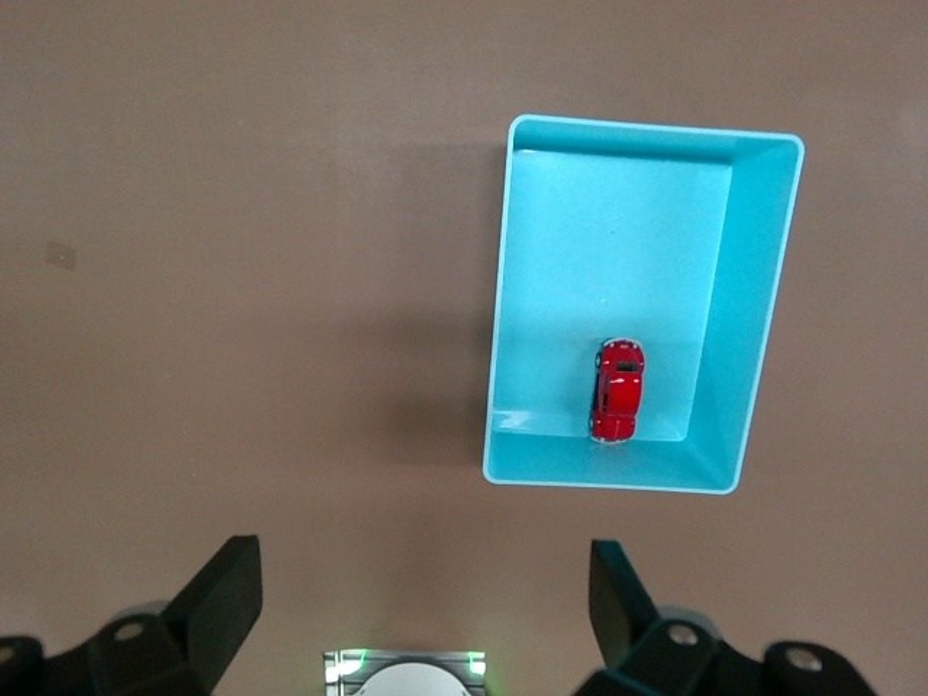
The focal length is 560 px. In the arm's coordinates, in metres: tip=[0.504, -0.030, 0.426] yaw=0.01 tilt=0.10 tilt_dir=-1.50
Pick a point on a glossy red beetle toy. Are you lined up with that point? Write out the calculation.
Glossy red beetle toy: pixel (619, 358)
Where the gripper would land: (450, 319)
Error right in the picture ≈ 0.170 m
Error up in the picture ≈ -0.036 m
Picture right, in the arm's axes = (cos(yaw), sin(yaw)) = (cos(0.01), sin(0.01)) = (1.000, 0.010)
Picture up, in the arm's axes = (-sin(yaw), cos(yaw)) = (-0.010, 1.000)
Move = error right × picture right + error up × picture up = 0.170 × (1.000, 0.010) + (-0.036) × (-0.010, 1.000) = (0.170, -0.034) m
Target = tip + move = (0.504, -0.030) + (0.170, -0.034) = (0.674, -0.064) m
Length of the move = √(0.170² + (-0.034)²) = 0.173 m
Lined up (within 0.02 m)? 0.173 ≥ 0.02, so no
